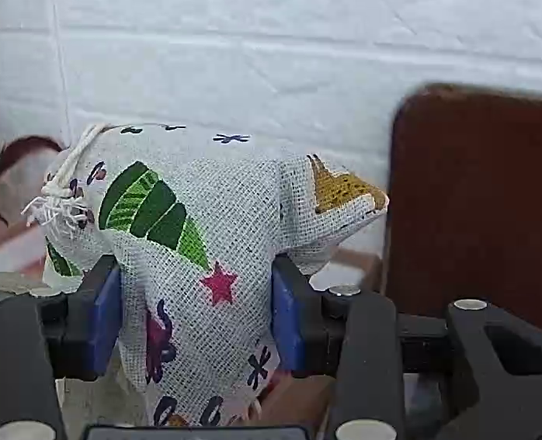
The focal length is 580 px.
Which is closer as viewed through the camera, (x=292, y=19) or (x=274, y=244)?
(x=274, y=244)

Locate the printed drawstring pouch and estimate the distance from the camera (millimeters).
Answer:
[205, 239], 129 millimeters

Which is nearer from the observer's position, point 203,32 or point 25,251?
point 203,32

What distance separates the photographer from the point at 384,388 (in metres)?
0.07

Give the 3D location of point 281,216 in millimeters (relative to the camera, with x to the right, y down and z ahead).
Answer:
(3, -1, 139)

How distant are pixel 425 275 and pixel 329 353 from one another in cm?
32.7

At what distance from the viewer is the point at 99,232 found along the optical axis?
0.449ft

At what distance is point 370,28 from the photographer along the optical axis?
1.199ft

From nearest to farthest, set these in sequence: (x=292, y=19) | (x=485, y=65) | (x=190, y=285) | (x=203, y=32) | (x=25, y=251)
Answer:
1. (x=190, y=285)
2. (x=485, y=65)
3. (x=292, y=19)
4. (x=203, y=32)
5. (x=25, y=251)

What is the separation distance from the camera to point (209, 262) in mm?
128

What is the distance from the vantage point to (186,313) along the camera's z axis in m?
0.13

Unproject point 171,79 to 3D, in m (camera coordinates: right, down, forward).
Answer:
(-0.081, -0.115, 0.460)

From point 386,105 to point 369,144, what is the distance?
0.105 feet

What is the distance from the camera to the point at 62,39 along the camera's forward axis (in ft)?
1.64

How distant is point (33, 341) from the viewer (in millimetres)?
78

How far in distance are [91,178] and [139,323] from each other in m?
0.04

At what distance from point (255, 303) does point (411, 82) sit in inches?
11.00

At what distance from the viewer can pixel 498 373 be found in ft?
0.24
